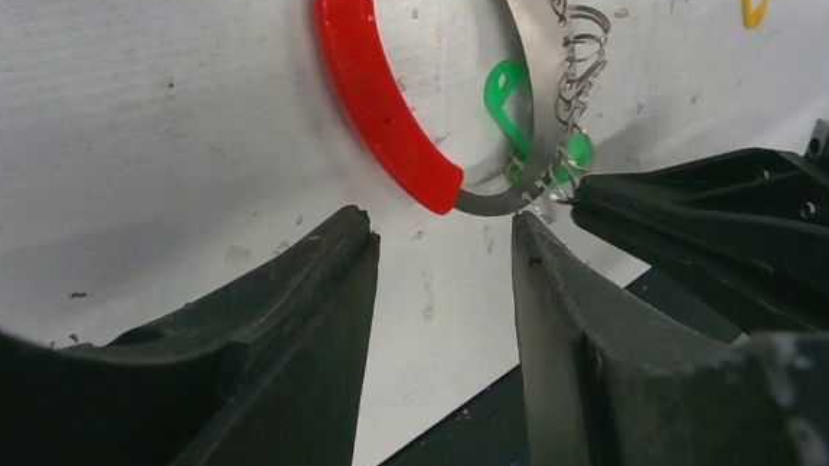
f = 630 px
How much does the wrist need to advance for the fingertips to be even with the red curved segment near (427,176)? No need to be exact. Don't use digits.
=> thirty-seven millimetres
Does the ray from the fingers go within 10 millimetres of the red curved segment?
=> no
